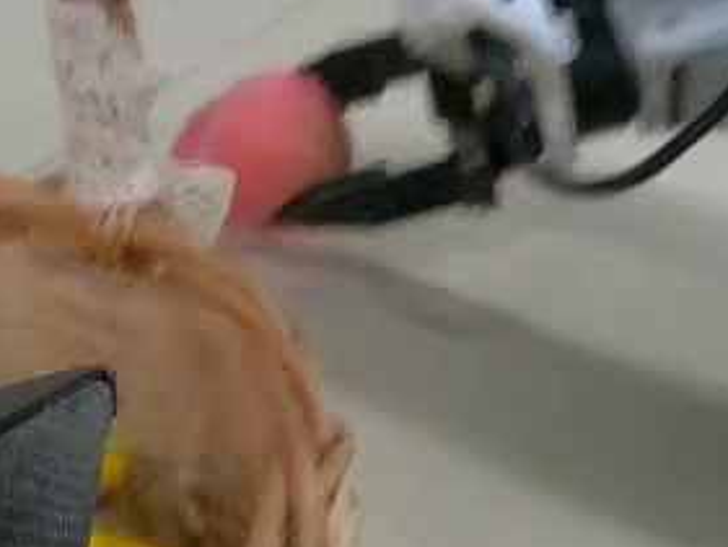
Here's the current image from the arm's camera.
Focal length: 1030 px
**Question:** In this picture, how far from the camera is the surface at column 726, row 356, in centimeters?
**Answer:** About 38.3 centimeters.

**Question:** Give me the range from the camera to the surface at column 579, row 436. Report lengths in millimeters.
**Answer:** About 335 millimeters.

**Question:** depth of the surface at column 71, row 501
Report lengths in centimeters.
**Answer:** About 9.0 centimeters.

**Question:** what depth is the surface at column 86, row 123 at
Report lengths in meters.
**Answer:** About 0.218 meters.

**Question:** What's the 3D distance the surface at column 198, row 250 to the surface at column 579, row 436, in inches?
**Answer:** About 6.6 inches.

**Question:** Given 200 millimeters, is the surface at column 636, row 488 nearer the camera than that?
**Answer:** No.

